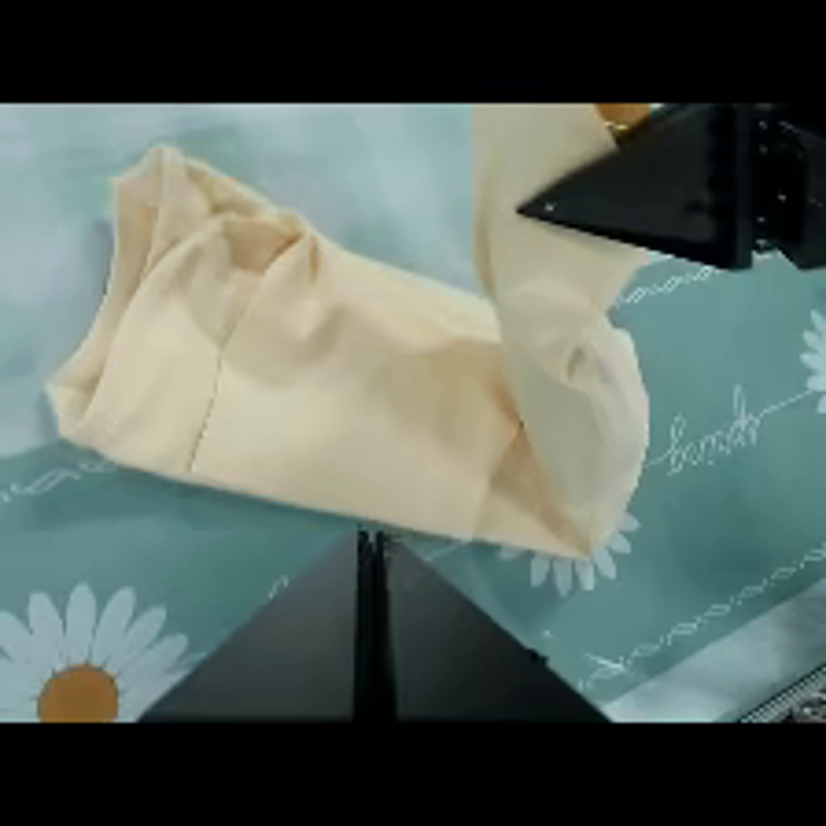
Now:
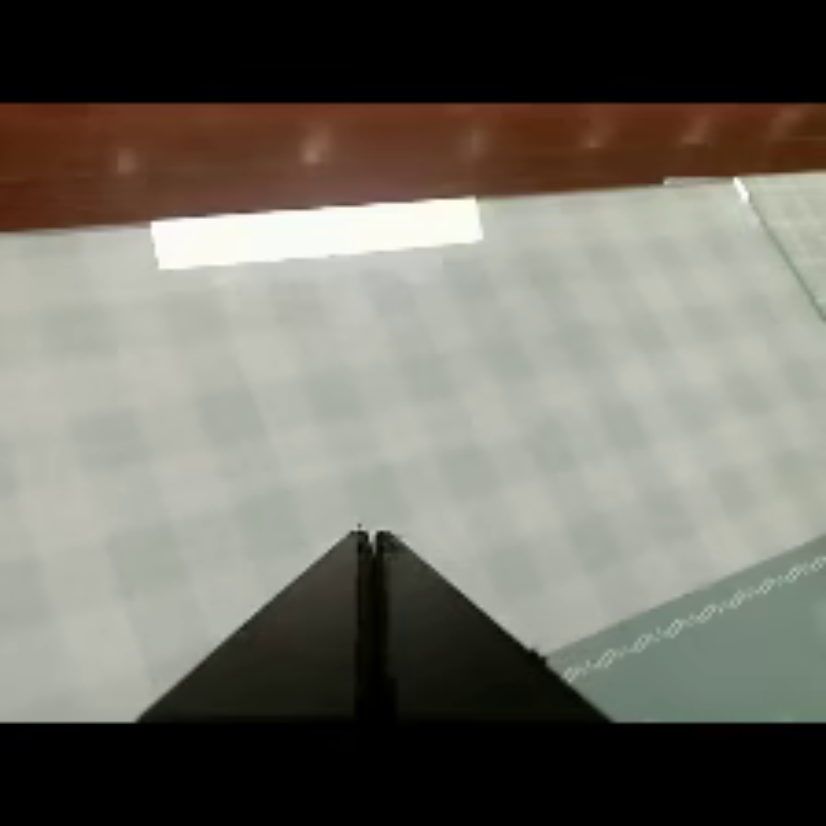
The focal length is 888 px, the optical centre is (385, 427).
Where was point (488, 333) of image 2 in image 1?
out of view
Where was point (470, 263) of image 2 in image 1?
out of view
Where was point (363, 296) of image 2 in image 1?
out of view
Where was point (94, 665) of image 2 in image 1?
[25, 274]
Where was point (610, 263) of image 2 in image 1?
out of view
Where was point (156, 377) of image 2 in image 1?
out of view
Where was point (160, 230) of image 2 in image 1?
out of view
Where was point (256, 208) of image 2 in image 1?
out of view
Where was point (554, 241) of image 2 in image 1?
out of view
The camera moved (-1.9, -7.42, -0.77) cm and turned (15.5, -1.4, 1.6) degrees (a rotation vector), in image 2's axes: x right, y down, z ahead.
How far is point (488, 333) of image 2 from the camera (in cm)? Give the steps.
Match in image 1: out of view, so can't triangulate
Estimated depth ≈ 67.2 cm
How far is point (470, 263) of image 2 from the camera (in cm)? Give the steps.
Match in image 1: out of view, so can't triangulate
Estimated depth ≈ 69.6 cm
